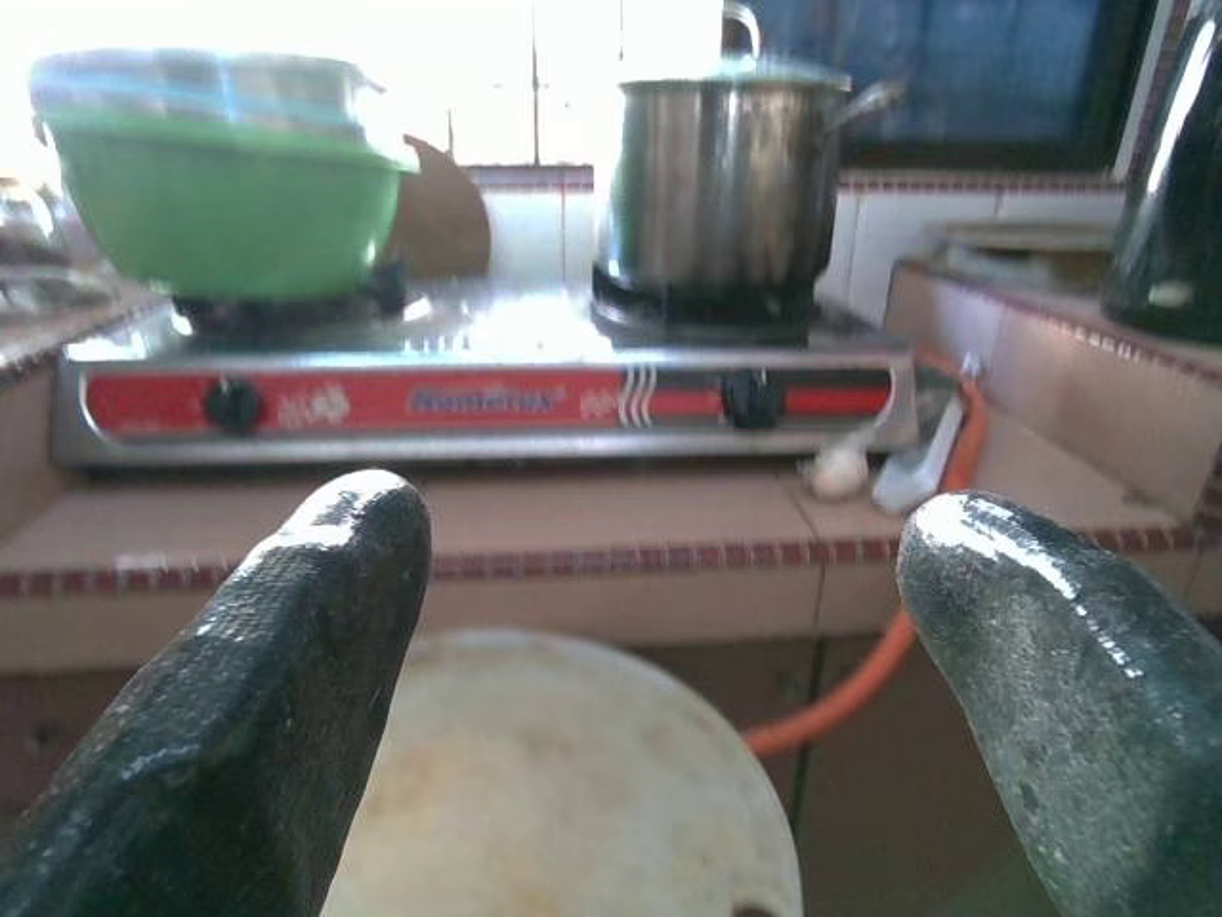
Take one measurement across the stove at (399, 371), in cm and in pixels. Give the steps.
Actual size ≈ 64.0 cm
Endpoints: (58, 378), (912, 363)
Size in the image = sqrt((912 - 58)^2 + (378 - 363)^2) = 854 px
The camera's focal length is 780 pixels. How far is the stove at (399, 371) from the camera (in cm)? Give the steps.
Depth = focal length * actual size / size in the image = 780 * 64.0 / 854 = 58.5 cm
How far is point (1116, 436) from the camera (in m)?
0.612
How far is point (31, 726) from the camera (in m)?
0.517
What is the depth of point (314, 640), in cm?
6.8
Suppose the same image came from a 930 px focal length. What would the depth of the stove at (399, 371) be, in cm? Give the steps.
Depth = focal length * actual size / size in the image = 930 * 64.0 / 854 = 69.7 cm
